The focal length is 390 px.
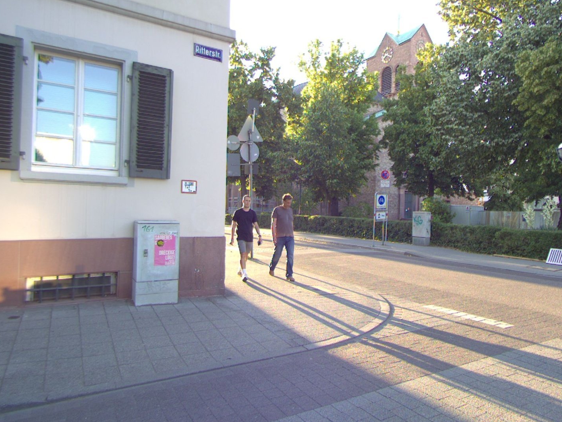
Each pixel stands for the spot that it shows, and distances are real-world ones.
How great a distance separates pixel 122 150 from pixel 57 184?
94 centimetres

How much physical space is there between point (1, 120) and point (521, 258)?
13.8 meters

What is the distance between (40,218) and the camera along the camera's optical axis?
5.32 meters

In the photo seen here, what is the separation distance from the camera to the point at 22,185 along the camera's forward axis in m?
5.21

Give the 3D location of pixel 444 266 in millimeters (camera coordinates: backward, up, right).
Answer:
(-10221, -1435, 4373)

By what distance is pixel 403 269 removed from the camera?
32.1 feet

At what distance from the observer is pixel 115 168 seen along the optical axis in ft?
19.4

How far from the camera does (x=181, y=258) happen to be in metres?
6.19

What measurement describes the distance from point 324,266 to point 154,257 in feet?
18.5

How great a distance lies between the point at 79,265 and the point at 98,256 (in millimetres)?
255

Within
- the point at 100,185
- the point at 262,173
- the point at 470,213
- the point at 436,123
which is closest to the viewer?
the point at 100,185

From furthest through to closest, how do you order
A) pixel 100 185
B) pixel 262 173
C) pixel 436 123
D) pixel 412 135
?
pixel 412 135
pixel 262 173
pixel 436 123
pixel 100 185

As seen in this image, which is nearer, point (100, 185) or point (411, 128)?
point (100, 185)

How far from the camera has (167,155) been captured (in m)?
6.04

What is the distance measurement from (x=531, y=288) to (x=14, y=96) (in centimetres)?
904

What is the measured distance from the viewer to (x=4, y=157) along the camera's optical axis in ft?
16.6

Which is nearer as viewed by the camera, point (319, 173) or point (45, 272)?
point (45, 272)

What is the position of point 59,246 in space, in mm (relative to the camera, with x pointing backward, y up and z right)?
(-5410, -465, -2982)

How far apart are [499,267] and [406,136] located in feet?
96.8

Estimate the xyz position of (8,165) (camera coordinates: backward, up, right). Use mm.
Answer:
(-5075, 548, -3441)

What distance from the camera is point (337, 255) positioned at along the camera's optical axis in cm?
1236

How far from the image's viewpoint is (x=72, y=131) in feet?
18.4
